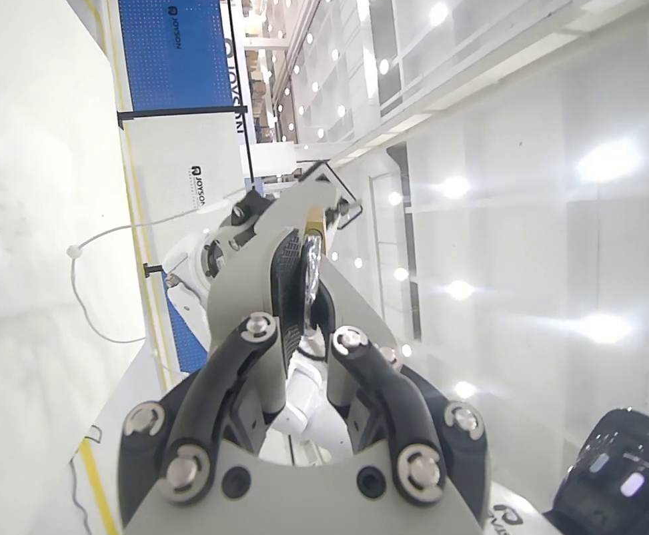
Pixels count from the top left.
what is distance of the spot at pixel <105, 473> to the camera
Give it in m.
1.55 m
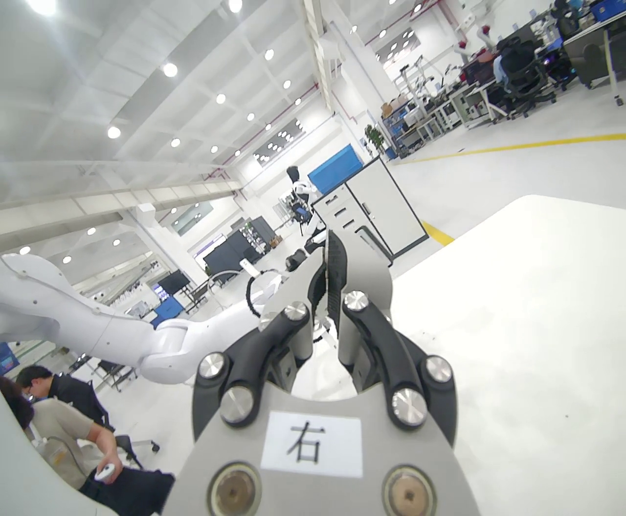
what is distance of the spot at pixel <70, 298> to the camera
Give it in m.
0.42 m
